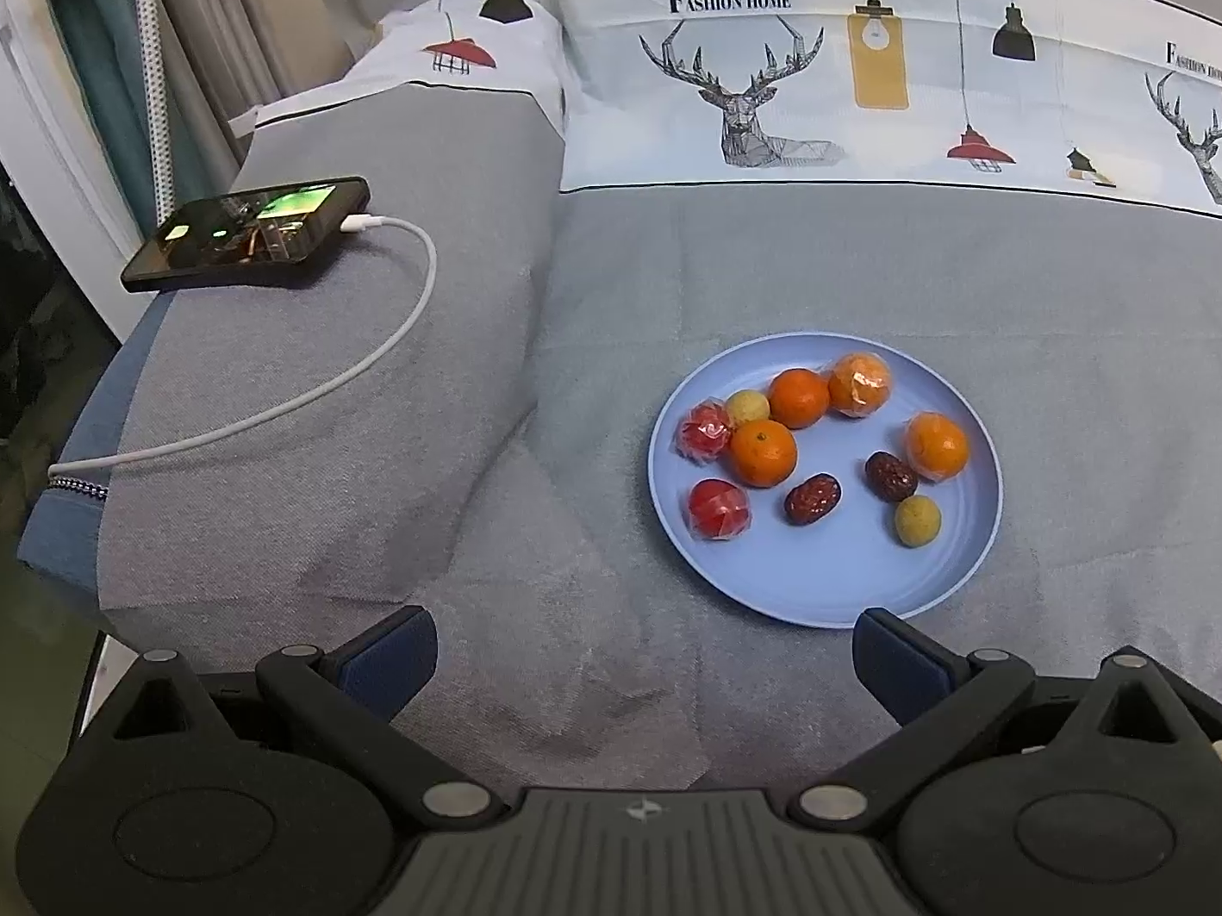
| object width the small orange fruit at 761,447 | 3.6 cm |
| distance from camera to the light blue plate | 32.1 cm |
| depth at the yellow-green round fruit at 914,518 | 31.6 cm |
